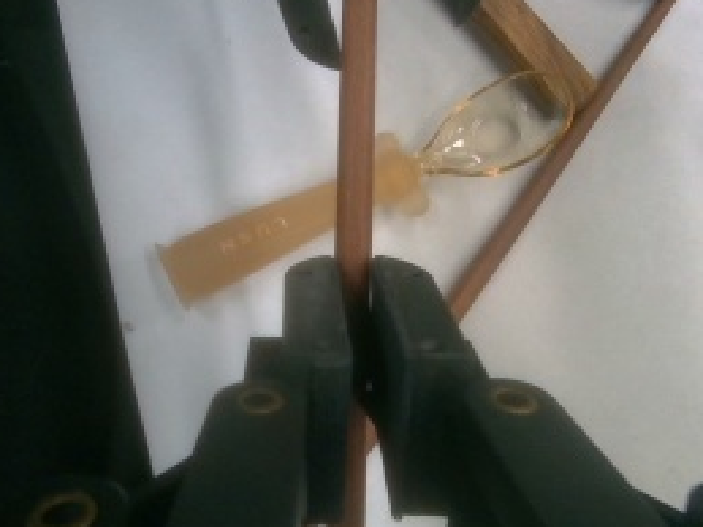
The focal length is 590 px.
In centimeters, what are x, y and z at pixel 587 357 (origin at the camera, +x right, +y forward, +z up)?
(7.3, 19.1, -2.9)

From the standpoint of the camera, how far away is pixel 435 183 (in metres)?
0.188

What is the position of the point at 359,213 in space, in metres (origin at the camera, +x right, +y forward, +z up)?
(0.001, 0.092, 0.008)

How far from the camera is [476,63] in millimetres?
193

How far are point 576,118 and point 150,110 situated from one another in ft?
0.439

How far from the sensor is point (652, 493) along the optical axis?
0.625 feet

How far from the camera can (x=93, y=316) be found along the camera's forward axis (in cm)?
18.3

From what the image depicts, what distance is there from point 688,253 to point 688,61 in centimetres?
6.4

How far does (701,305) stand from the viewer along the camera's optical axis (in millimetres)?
198

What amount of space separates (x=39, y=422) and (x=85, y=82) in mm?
110

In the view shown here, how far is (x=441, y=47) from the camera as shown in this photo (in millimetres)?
192

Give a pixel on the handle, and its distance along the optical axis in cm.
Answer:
(270, 237), 16.1 cm

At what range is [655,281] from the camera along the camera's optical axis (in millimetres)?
196

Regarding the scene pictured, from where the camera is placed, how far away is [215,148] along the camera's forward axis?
0.582 ft

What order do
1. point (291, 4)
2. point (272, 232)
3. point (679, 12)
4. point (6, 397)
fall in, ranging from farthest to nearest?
point (679, 12) > point (6, 397) > point (272, 232) > point (291, 4)

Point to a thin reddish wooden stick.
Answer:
[354,112]

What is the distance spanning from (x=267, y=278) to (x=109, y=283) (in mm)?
47

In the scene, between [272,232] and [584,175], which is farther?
[584,175]
